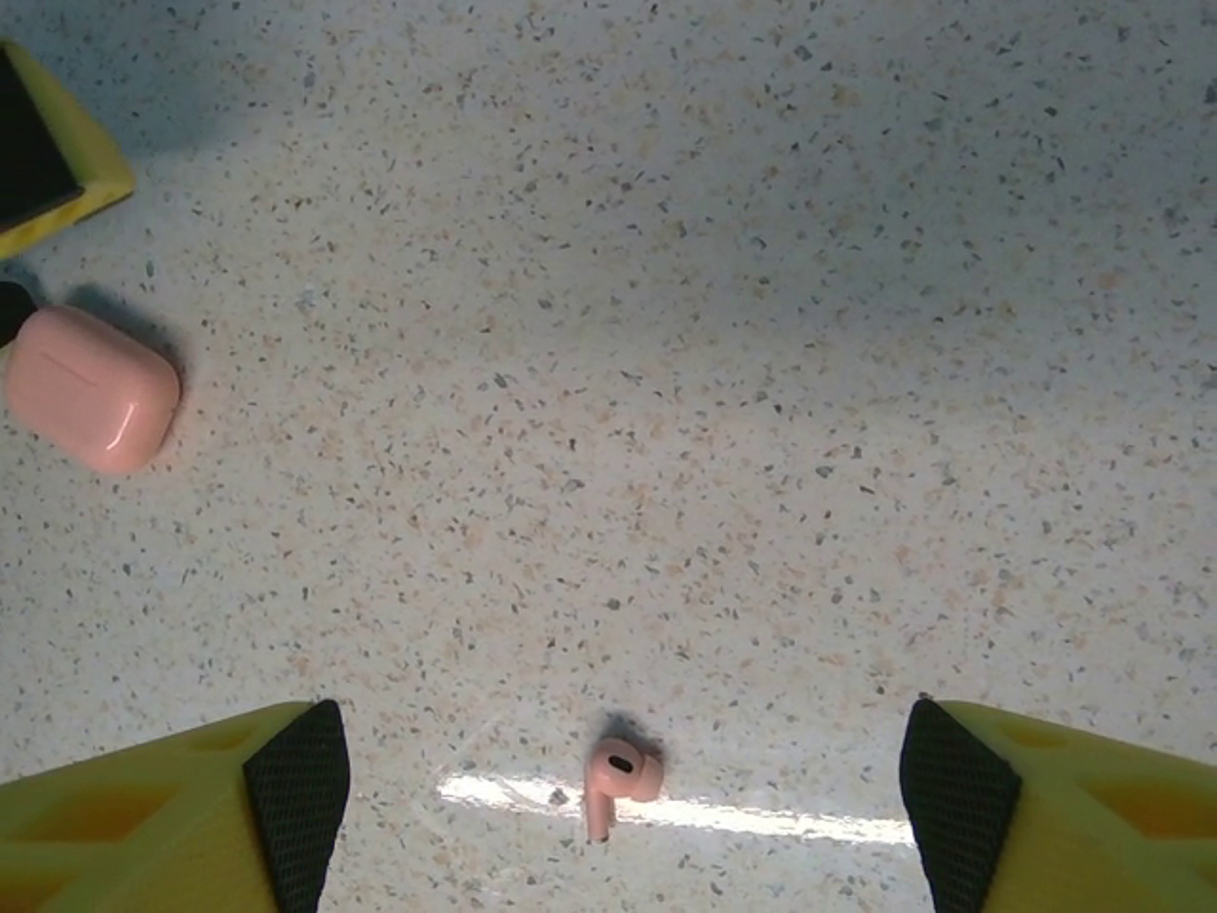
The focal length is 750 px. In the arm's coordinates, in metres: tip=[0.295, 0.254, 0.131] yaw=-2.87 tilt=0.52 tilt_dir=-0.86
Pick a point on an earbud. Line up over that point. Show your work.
Earbud: pixel (613, 777)
Where the gripper would land: (723, 590)
Offset right in the picture ≈ -0.029 m
Offset up in the picture ≈ -0.051 m
Picture right, in the arm's axes = (cos(yaw), sin(yaw)) = (cos(-2.87), sin(-2.87)) = (-0.963, -0.268)
Picture up, in the arm's axes = (-sin(yaw), cos(yaw)) = (0.268, -0.963)
Move = offset right × picture right + offset up × picture up = -0.029 × (-0.963, -0.268) + (-0.051) × (0.268, -0.963) = (0.014, 0.057) m
Goal = tip + move = (0.295, 0.254) + (0.014, 0.057) = (0.309, 0.311) m
Distance to move = √(0.014² + 0.057²) = 0.059 m
Already lined up (within 0.02 m)? 0.059 ≥ 0.02, so no
